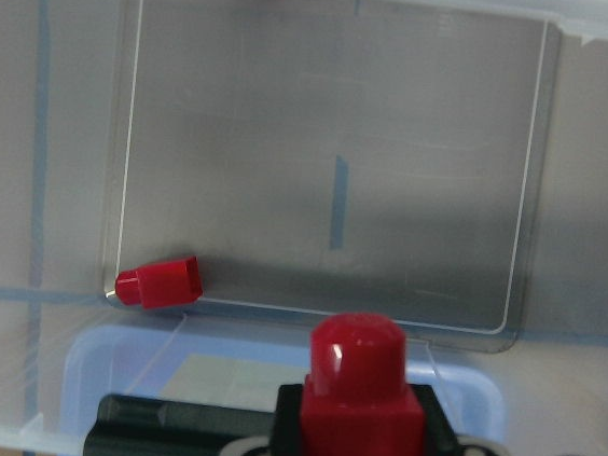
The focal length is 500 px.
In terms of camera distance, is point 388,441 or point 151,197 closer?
point 388,441

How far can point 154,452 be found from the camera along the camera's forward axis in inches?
8.88

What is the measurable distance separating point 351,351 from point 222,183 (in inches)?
10.71

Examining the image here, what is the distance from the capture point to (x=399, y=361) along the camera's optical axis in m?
0.14

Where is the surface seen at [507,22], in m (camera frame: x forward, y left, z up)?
(0.368, -0.152, 0.155)

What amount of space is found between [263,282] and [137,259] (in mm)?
100

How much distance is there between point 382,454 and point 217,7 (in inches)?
13.60

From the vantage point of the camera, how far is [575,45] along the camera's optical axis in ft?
1.20

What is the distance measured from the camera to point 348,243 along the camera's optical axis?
1.265 ft

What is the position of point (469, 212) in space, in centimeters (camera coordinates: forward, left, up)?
(37.9, -12.7, 1.2)

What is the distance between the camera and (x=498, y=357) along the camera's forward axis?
38.3 cm

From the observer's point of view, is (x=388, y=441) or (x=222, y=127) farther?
(x=222, y=127)

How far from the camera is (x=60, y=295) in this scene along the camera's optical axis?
0.40 m

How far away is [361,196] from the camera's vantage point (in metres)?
0.38

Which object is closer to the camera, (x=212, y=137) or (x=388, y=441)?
(x=388, y=441)

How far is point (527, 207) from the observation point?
0.38 m

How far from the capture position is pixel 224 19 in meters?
0.38

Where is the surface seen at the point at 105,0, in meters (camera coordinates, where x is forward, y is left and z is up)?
(0.381, 0.150, 0.171)

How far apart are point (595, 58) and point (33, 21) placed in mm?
425

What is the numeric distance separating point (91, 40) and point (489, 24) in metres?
0.30

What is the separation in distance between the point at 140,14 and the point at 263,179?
0.505 feet
